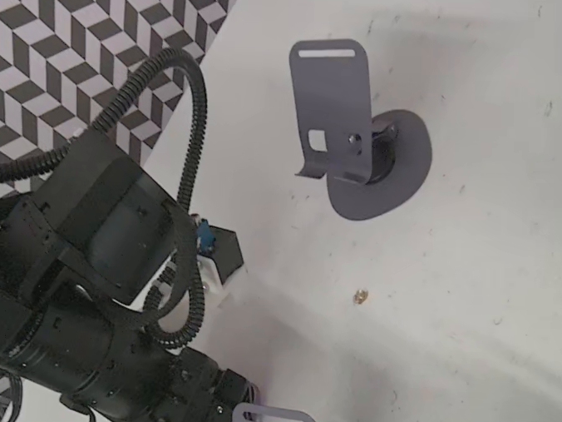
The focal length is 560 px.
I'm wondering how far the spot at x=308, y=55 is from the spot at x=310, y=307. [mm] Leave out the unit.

162

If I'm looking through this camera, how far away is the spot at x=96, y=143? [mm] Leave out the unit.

263

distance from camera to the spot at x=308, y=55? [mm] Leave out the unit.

388

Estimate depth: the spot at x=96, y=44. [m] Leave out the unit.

0.620

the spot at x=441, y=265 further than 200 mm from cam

Yes

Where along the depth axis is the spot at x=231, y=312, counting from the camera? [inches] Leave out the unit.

18.0

